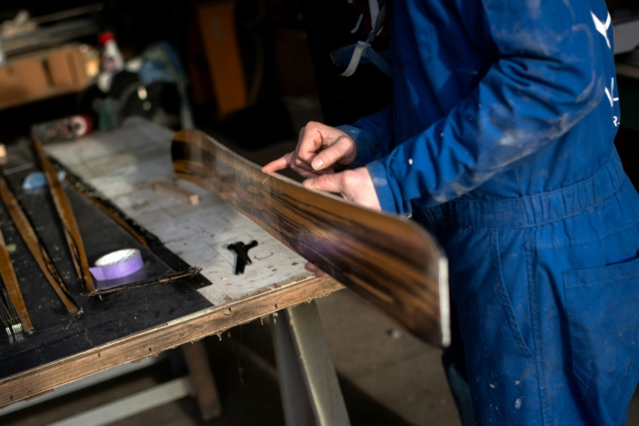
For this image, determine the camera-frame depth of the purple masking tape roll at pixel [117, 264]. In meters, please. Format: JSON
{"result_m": 2.39}
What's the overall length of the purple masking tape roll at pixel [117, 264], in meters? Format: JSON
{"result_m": 0.12}
